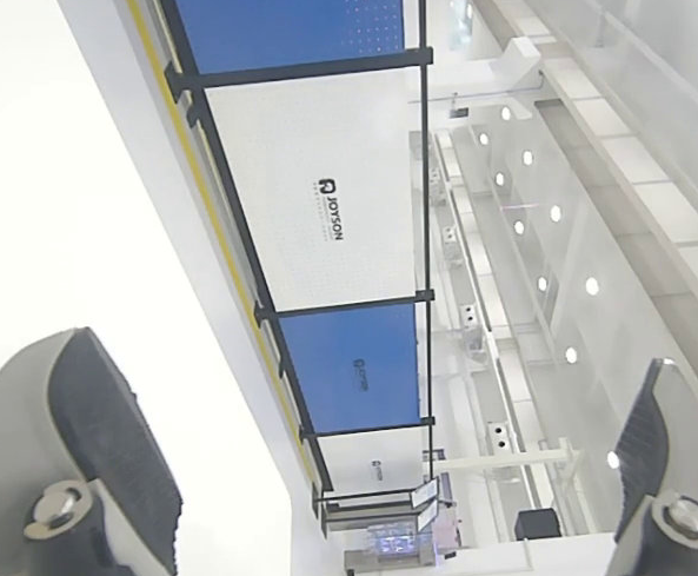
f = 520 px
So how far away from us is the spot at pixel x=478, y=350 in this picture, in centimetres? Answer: roughly 507.5 centimetres
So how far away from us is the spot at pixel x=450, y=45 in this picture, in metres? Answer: roughly 5.922 metres
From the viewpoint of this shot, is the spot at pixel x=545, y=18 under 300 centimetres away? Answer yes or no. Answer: no
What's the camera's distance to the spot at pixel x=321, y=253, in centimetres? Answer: roughly 227.9 centimetres
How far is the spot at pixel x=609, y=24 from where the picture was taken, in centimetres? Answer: roughly 479.6 centimetres
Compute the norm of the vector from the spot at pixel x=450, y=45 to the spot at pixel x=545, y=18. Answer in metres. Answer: roughly 1.042 metres
